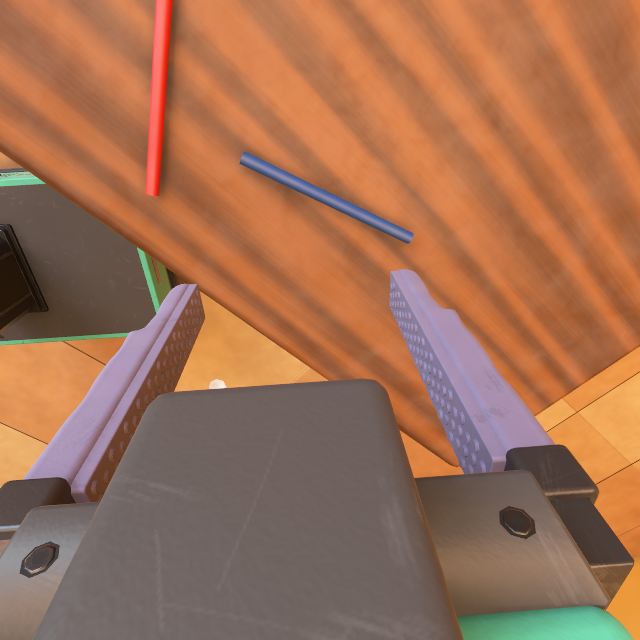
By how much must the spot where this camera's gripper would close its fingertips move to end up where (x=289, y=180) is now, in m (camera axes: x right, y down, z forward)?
(-0.018, -0.117, 0.187)

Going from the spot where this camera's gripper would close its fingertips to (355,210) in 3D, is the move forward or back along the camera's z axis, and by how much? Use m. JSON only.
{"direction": "forward", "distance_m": 0.204}

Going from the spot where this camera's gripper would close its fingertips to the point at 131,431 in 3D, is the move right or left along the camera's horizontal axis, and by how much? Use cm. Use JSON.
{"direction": "left", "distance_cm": 3.7}

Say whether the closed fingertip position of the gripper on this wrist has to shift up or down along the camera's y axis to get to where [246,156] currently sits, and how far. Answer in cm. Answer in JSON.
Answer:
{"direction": "up", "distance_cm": 13.4}

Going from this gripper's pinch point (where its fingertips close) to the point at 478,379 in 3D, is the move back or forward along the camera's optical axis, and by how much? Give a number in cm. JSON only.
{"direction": "back", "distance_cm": 7.0}

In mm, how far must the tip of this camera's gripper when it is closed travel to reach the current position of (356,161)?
240

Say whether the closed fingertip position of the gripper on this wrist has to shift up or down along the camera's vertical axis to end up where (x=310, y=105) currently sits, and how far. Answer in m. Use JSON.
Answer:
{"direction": "up", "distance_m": 0.175}

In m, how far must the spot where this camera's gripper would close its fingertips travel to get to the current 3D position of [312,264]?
0.246

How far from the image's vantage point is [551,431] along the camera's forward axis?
1.584m

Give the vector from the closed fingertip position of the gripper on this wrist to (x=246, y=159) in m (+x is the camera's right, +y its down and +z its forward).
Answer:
(-0.055, -0.132, 0.177)

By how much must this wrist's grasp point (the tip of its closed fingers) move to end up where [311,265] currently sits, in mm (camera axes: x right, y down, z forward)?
(1, -47, 242)

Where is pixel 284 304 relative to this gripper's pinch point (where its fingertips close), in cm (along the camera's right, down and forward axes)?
(-2.9, -0.6, 26.3)

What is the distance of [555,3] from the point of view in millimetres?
309

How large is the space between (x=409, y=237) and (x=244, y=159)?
0.173m

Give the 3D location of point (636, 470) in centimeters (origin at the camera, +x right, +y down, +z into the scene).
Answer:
(141.6, 67.3, 173.3)

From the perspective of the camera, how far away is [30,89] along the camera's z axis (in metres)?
0.321

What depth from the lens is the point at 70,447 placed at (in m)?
0.085

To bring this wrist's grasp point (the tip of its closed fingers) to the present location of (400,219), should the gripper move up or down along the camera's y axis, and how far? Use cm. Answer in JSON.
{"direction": "up", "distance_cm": 9.0}
